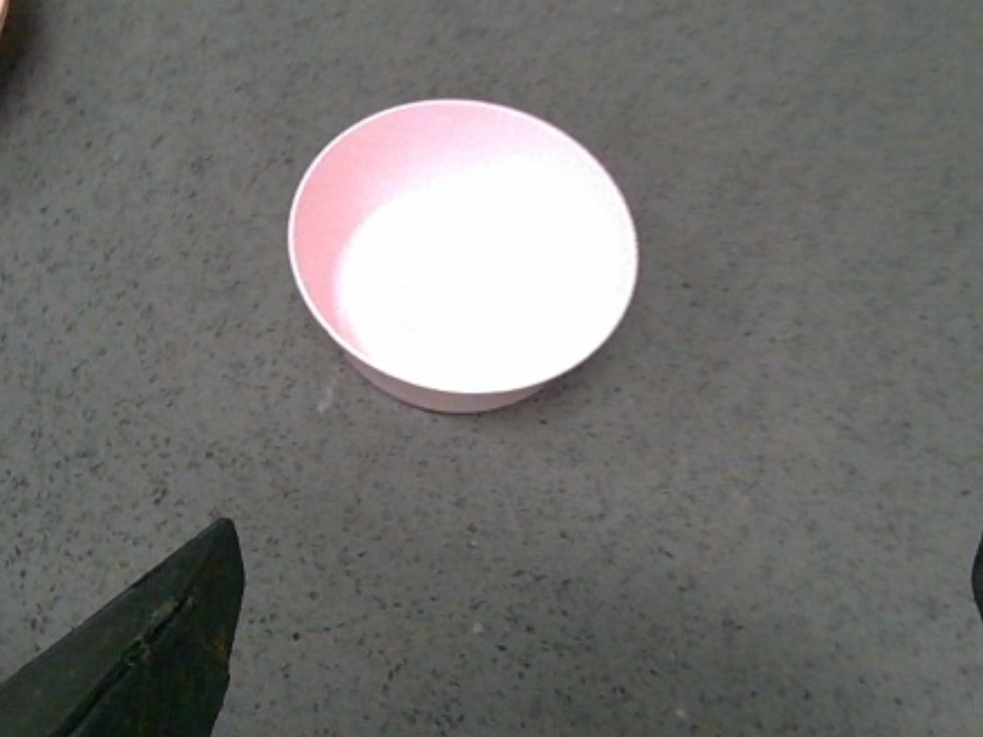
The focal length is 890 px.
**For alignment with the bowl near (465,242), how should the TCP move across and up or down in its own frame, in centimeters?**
3 cm to the left and 8 cm down

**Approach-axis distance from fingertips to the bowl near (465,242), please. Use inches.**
Approx. 10 in

